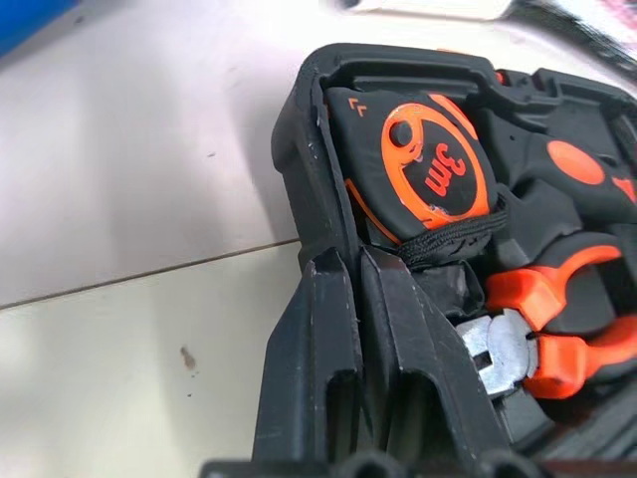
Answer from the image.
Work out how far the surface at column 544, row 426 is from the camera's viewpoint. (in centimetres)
11.3
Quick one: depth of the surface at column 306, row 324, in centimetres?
6.8
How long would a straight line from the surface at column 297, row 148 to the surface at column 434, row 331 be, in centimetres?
6.5
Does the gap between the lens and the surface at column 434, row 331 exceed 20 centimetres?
No.
